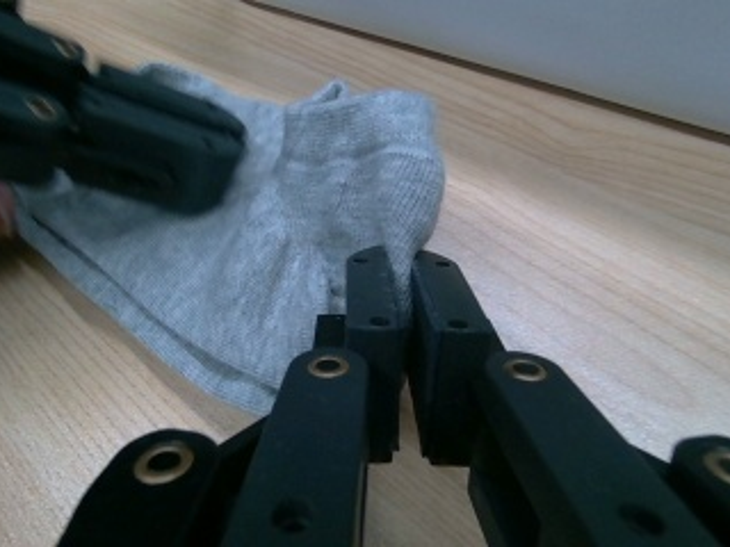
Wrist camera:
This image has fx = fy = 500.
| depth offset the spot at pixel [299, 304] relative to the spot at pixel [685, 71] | -0.03m |
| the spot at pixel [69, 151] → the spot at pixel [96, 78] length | 0.02m |
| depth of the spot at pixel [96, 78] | 0.12m |
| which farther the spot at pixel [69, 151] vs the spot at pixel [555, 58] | The spot at pixel [555, 58] |
